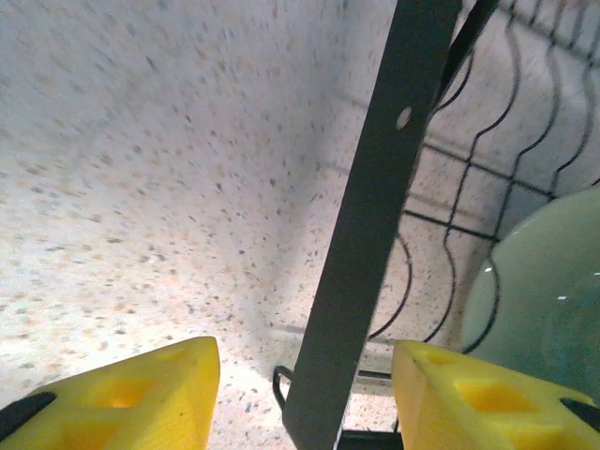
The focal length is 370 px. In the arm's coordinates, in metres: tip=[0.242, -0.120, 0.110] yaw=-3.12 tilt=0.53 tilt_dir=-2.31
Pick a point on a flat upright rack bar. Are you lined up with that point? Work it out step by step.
Flat upright rack bar: at (375, 233)
Spot straight below the gripper: (230, 272)
Gap right in the picture ≈ 0.046 m
Gap up in the picture ≈ 0.026 m
Picture right, in the arm's axes = (cos(yaw), sin(yaw)) = (cos(-3.12), sin(-3.12)) = (-1.000, -0.022)
Picture up, in the arm's axes = (-sin(yaw), cos(yaw)) = (0.022, -1.000)
Move = gap right × picture right + gap up × picture up = 0.046 × (-1.000, -0.022) + 0.026 × (0.022, -1.000) = (-0.045, -0.027) m
Goal = tip + move = (0.242, -0.120) + (-0.045, -0.027) = (0.197, -0.147) m
Length of the move = √((-0.045)² + (-0.027)²) = 0.052 m
Lined up (within 0.02 m)? 0.052 ≥ 0.02, so no
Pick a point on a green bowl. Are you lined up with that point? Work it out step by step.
Green bowl: at (544, 291)
Spot straight below the gripper: (230, 272)
Gap right in the picture ≈ 0.172 m
Gap up in the picture ≈ -0.016 m
Picture right, in the arm's axes = (cos(yaw), sin(yaw)) = (cos(-3.12), sin(-3.12)) = (-1.000, -0.022)
Picture up, in the arm's axes = (-sin(yaw), cos(yaw)) = (0.022, -1.000)
Move = gap right × picture right + gap up × picture up = 0.172 × (-1.000, -0.022) + (-0.016) × (0.022, -1.000) = (-0.172, 0.012) m
Goal = tip + move = (0.242, -0.120) + (-0.172, 0.012) = (0.070, -0.108) m
Length of the move = √((-0.172)² + 0.012²) = 0.172 m
Lined up (within 0.02 m)? 0.172 ≥ 0.02, so no
